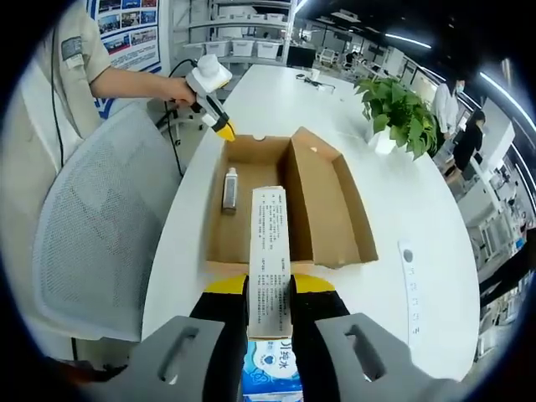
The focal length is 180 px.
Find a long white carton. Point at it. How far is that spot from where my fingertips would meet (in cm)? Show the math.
Where the fingertips would meet: at (283, 270), depth ~ 12.8 cm
Long white carton: at (269, 286), depth ~ 10.3 cm
Ahead = object depth - fingertip depth = 10.3 - 12.8 = -2.5 cm
Right of the fingertips ~ -1.1 cm
Down from the fingertips ~ 0.1 cm
Straight-line distance = sqrt(ahead**2 + right**2 + down**2) = sqrt((-2.5)**2 + (-1.1)**2 + 0.1**2) = 2.7 cm
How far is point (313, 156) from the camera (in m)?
0.416
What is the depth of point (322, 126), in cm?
63.5
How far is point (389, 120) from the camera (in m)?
0.443
